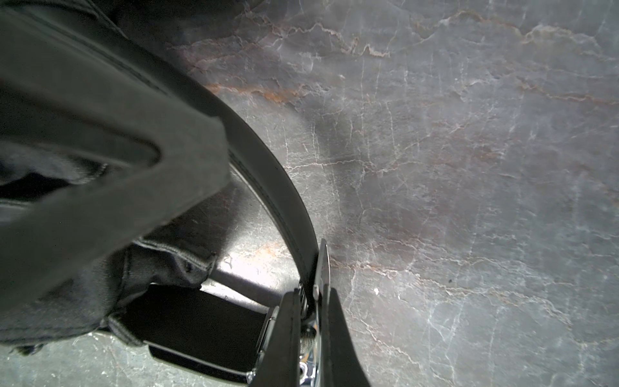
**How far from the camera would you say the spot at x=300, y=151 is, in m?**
0.147

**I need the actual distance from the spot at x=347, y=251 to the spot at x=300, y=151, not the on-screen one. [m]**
0.070

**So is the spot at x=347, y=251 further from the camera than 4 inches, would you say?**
yep

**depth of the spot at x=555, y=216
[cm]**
13.4

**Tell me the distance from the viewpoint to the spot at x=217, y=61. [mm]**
149

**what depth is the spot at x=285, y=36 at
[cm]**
14.4

